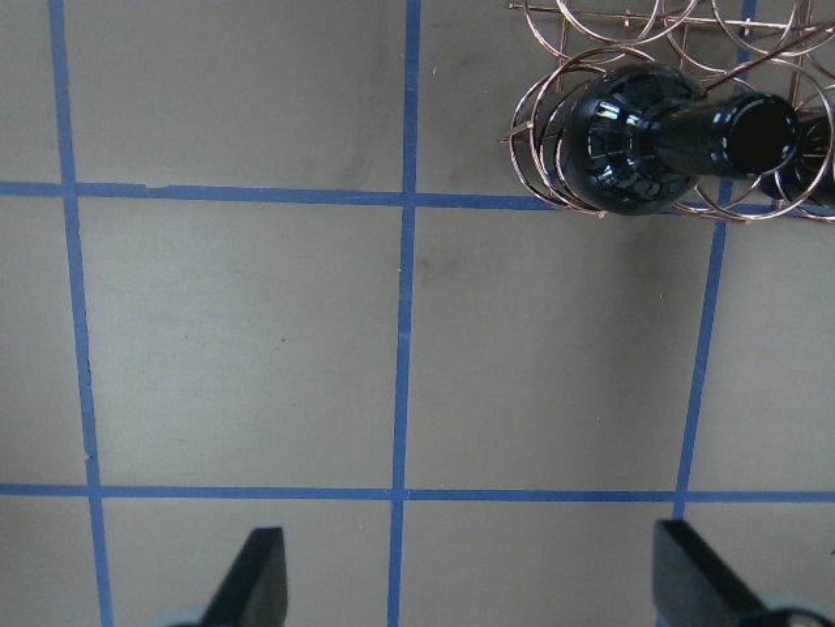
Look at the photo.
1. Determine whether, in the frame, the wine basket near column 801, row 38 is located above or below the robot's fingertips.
above
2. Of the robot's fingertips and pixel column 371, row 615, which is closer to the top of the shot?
the robot's fingertips
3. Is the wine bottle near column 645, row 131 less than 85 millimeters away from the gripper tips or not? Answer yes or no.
no
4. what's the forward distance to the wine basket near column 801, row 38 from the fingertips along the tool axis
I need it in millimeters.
about 165 millimeters
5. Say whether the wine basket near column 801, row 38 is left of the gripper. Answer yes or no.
no
